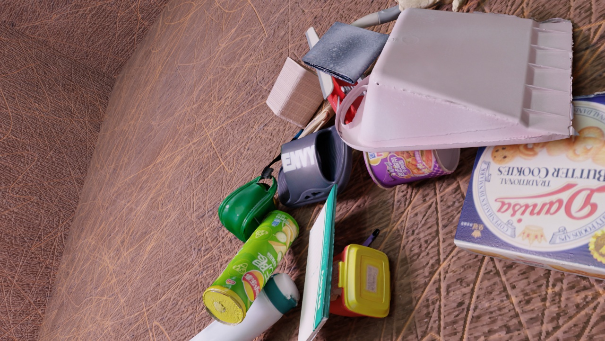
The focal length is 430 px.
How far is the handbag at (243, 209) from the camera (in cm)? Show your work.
Edges: (274, 178), (227, 229)
Physical span across the line of sight ≈ 13.4 cm
Apparent span = sqrt((274 - 227)^2 + (229 - 178)^2) = 69 px
Distance = focal length * physical span / apparent span = 430 * 13.4 / 69 = 83.5 cm
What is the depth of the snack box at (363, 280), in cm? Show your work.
Edges: (357, 244), (357, 316)
Physical span across the line of sight ≈ 10.0 cm
Apparent span = 316 - 244 = 72 px
Distance = focal length * physical span / apparent span = 430 * 10.0 / 72 = 59.7 cm
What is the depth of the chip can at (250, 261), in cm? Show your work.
Edges: (294, 219), (213, 318)
Physical span across the line of sight ≈ 21.3 cm
Apparent span = sqrt((294 - 213)^2 + (318 - 219)^2) = 128 px
Distance = focal length * physical span / apparent span = 430 * 21.3 / 128 = 71.6 cm
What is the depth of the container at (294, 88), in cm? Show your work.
Edges: (308, 69), (284, 119)
Physical span across the line of sight ≈ 11.7 cm
Apparent span = sqrt((308 - 284)^2 + (119 - 69)^2) = 55 px
Distance = focal length * physical span / apparent span = 430 * 11.7 / 55 = 91.5 cm
